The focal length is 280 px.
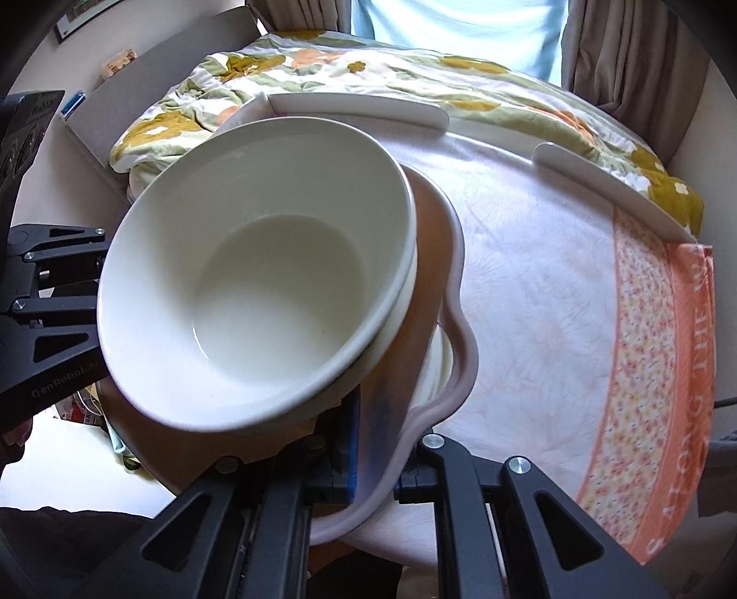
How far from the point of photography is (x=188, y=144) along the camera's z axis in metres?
0.511

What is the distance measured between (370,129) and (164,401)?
0.331 metres

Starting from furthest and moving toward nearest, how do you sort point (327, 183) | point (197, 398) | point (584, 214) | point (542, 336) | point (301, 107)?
point (301, 107), point (584, 214), point (542, 336), point (327, 183), point (197, 398)

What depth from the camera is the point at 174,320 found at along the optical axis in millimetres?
102

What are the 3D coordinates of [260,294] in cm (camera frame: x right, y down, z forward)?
(-4.6, -0.9, 11.5)

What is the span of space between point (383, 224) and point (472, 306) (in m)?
0.126

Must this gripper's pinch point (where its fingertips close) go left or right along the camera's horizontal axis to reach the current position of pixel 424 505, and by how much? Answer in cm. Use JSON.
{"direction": "right", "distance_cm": 3.5}

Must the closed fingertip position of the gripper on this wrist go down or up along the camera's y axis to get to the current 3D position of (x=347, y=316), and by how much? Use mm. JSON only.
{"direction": "up", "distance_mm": 36}

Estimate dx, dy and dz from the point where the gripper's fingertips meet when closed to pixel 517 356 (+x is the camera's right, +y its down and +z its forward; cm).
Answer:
(10.5, -0.7, 5.2)

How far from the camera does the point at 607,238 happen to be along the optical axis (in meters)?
0.210

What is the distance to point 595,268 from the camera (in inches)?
7.89

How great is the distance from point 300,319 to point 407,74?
0.956m

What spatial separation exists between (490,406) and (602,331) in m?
0.126

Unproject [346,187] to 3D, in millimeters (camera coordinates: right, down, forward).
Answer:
(-9, -50, 105)

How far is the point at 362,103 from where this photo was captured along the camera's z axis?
275mm

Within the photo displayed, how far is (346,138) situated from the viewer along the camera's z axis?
0.091 meters

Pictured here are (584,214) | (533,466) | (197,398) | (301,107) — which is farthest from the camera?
(301,107)

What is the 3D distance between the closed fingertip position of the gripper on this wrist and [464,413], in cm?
7.9

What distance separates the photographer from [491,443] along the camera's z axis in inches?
6.34

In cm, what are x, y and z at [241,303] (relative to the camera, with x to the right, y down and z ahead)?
(-5.5, -0.5, 11.4)

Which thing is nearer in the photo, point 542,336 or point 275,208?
point 275,208

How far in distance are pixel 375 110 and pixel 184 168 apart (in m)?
0.276

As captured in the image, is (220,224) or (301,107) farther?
(301,107)

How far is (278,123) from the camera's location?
9.3 cm

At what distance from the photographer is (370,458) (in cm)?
8.0

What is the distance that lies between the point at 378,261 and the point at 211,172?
8.5 cm

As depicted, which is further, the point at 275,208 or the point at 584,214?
the point at 584,214
